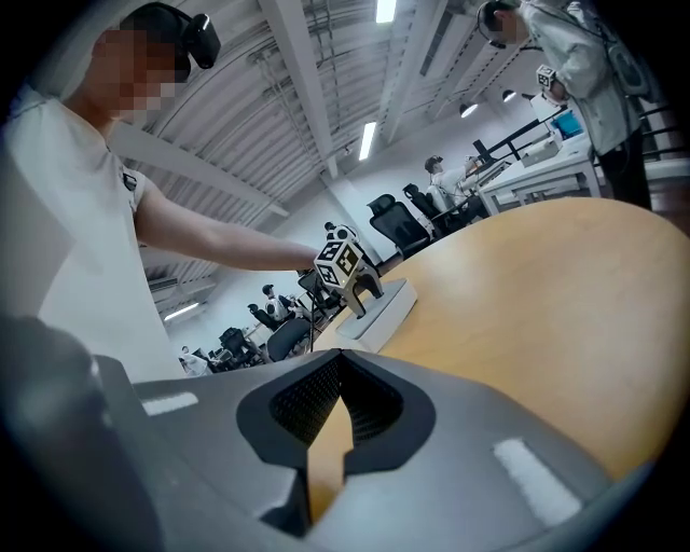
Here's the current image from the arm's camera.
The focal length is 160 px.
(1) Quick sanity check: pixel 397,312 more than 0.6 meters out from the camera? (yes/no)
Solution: No
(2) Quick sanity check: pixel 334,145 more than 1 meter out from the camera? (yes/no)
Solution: Yes
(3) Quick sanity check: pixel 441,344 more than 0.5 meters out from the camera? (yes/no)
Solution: No
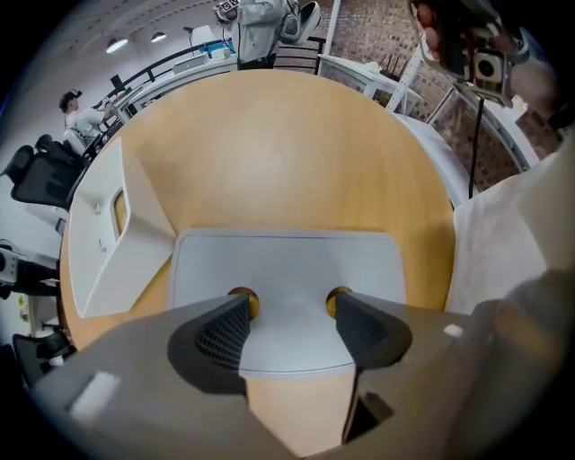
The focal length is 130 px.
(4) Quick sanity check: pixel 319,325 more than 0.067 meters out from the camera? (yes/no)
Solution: Yes
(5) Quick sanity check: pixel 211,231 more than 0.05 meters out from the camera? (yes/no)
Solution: Yes
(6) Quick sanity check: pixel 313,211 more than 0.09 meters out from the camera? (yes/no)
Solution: Yes
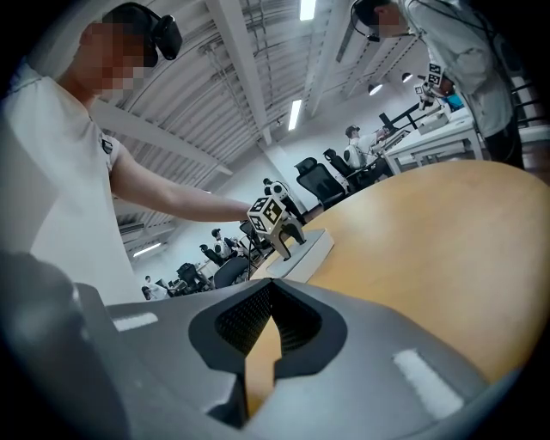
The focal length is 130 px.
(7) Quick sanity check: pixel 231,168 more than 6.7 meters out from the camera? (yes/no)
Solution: No
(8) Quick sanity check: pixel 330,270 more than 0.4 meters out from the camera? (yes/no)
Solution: No
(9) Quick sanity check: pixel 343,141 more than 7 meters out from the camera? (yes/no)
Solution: No
